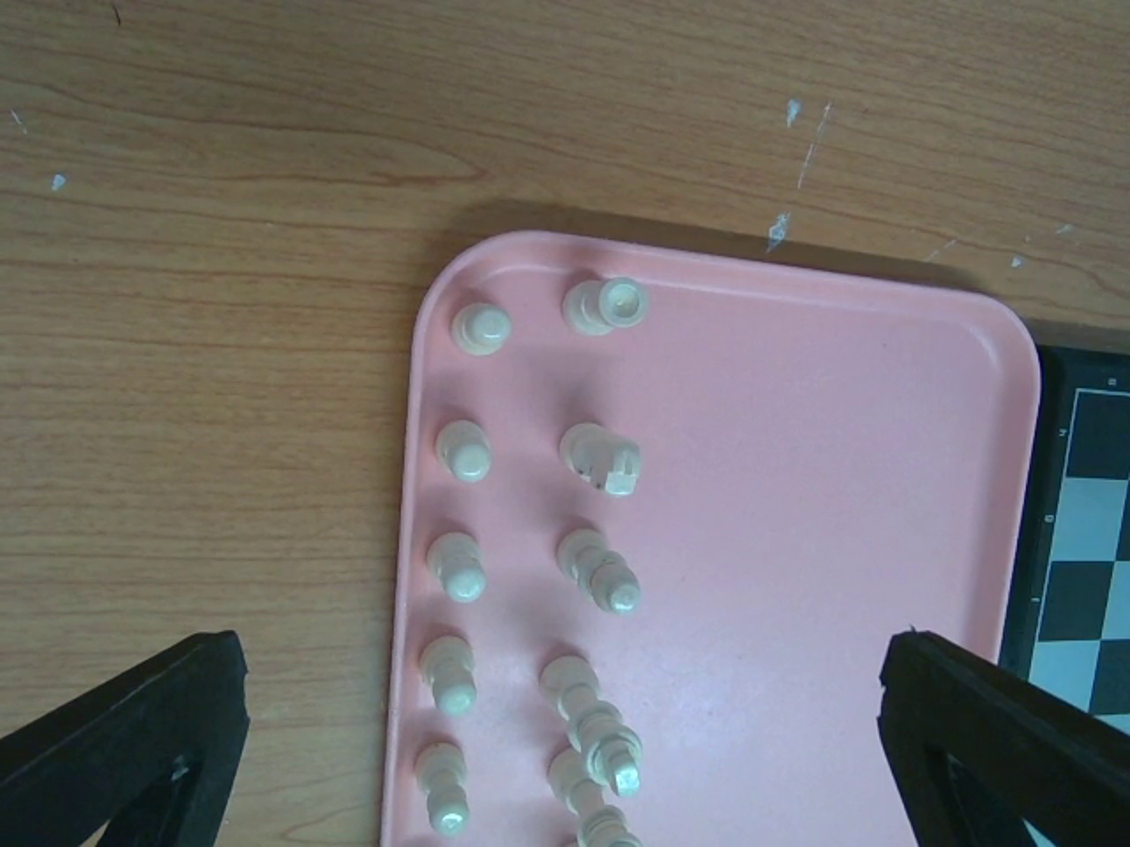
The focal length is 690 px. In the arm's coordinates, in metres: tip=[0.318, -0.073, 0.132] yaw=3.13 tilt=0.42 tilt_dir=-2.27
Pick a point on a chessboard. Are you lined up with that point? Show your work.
Chessboard: pixel (1069, 600)
Spot straight below the gripper: (455, 501)
Error right in the picture ≈ 0.228 m
Error up in the picture ≈ -0.049 m
Picture right, in the arm's axes = (cos(yaw), sin(yaw)) = (cos(3.13), sin(3.13)) = (-1.000, 0.012)
Picture up, in the arm's axes = (-sin(yaw), cos(yaw)) = (-0.012, -1.000)
Move = error right * picture right + error up * picture up = 0.228 * (-1.000, 0.012) + (-0.049) * (-0.012, -1.000) = (-0.227, 0.052) m
Goal = tip + move = (0.318, -0.073) + (-0.227, 0.052) = (0.091, -0.021) m
Length of the move = sqrt((-0.227)^2 + 0.052^2) = 0.233 m
Lined up (within 0.02 m)? 0.233 >= 0.02, so no
